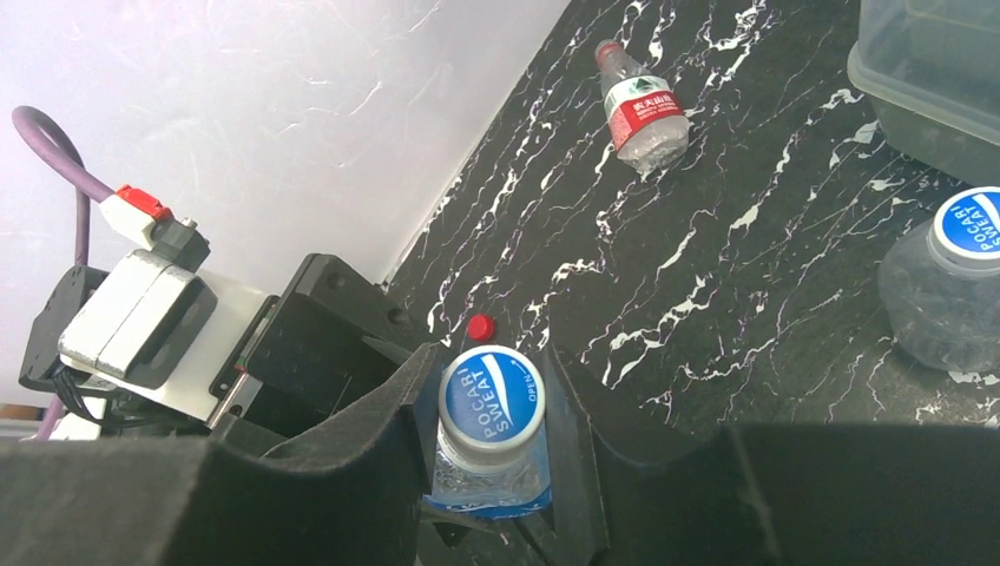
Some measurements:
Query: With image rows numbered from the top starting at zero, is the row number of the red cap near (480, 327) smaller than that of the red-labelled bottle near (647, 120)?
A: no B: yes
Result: A
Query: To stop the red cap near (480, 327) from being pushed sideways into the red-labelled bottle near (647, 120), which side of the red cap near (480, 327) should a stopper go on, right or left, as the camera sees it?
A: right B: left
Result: A
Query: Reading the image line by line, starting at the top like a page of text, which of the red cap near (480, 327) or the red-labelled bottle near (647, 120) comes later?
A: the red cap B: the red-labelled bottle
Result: A
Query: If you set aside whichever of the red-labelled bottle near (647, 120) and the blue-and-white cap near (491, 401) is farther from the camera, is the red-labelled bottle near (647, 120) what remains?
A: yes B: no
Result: B
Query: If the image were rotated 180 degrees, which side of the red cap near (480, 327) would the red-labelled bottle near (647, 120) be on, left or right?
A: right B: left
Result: B
